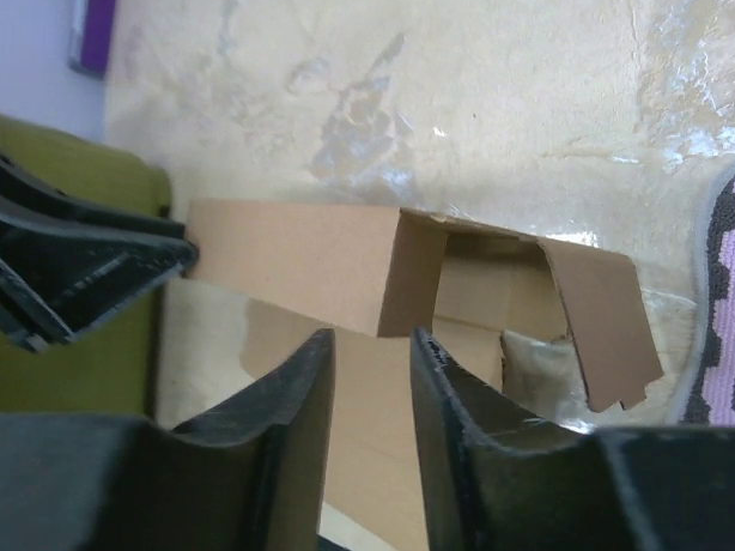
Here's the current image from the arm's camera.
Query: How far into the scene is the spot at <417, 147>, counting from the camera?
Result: 0.289 meters.
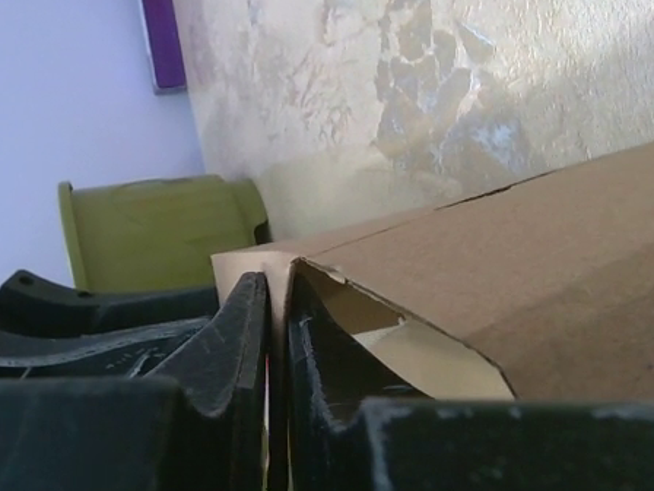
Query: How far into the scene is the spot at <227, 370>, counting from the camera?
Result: 0.085 meters.
